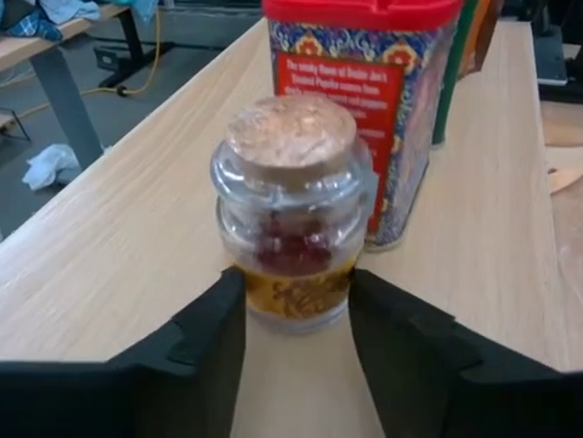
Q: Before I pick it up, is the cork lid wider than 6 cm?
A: no
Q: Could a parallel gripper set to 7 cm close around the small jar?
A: yes
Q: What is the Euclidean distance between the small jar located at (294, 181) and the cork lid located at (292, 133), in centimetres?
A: 1.2
